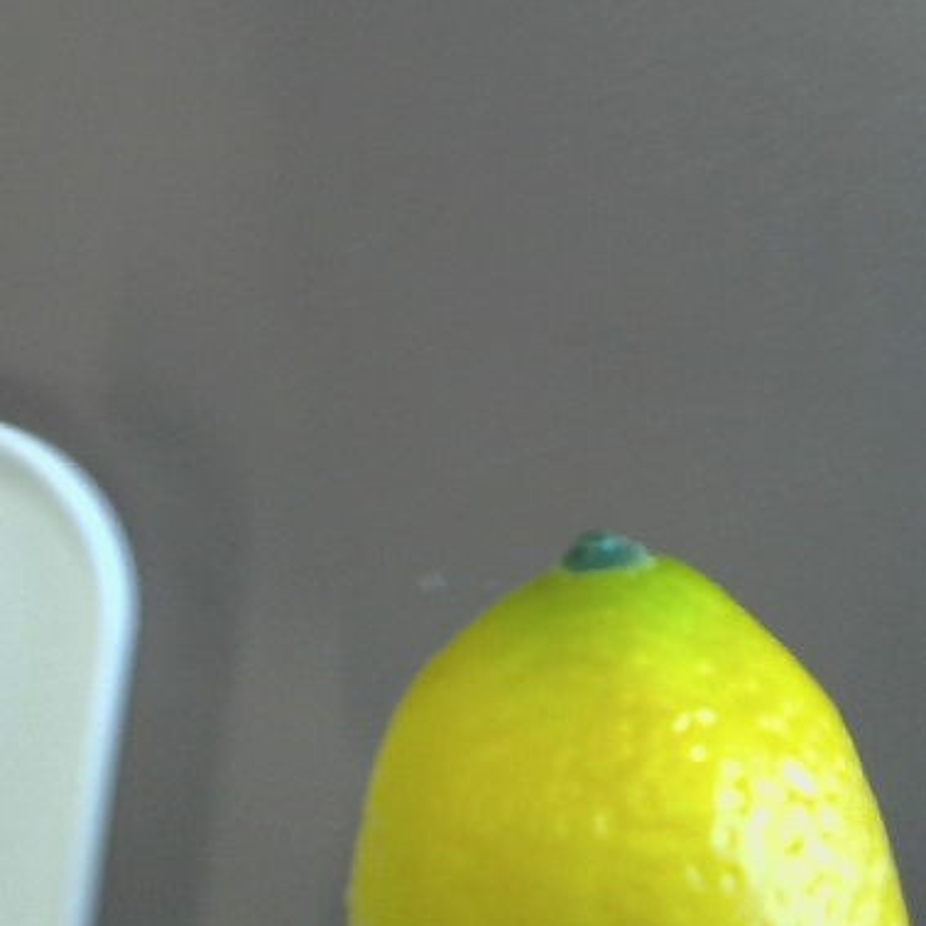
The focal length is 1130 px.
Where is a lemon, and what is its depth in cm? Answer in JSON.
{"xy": [616, 775], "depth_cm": 10.6}
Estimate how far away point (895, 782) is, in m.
0.19
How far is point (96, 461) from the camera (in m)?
0.21
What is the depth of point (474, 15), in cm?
20.7
